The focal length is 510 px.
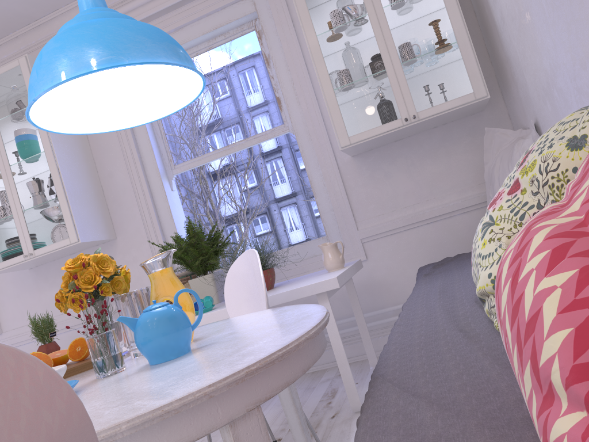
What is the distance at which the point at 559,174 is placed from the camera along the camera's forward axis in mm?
1051

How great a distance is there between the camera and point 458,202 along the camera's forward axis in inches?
119

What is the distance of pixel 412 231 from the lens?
313cm

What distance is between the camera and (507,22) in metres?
2.32

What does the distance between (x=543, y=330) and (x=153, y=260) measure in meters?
1.10

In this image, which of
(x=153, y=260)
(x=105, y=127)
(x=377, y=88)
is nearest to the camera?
(x=153, y=260)

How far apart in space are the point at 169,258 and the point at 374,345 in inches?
81.5

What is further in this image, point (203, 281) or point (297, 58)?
point (297, 58)

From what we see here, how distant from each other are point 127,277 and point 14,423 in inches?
46.1

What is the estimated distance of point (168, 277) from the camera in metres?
1.43

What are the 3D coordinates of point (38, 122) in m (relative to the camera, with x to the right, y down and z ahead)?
(-0.82, -0.32, 1.65)

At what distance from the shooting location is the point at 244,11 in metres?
3.41

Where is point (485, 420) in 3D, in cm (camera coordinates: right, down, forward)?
(27, 28, 73)

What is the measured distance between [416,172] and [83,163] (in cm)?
229

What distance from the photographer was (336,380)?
9.54 feet

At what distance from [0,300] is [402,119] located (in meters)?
3.36

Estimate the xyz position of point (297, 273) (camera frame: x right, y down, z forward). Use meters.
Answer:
(0.02, 0.34, 3.33)

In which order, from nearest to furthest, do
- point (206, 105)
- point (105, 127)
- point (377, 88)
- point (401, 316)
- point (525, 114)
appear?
point (401, 316), point (105, 127), point (525, 114), point (377, 88), point (206, 105)

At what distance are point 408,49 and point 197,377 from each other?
231cm

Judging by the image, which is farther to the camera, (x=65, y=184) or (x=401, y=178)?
(x=65, y=184)

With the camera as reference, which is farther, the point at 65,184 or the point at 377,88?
the point at 65,184

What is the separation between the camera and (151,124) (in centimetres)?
373

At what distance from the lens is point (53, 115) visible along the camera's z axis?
1735 mm
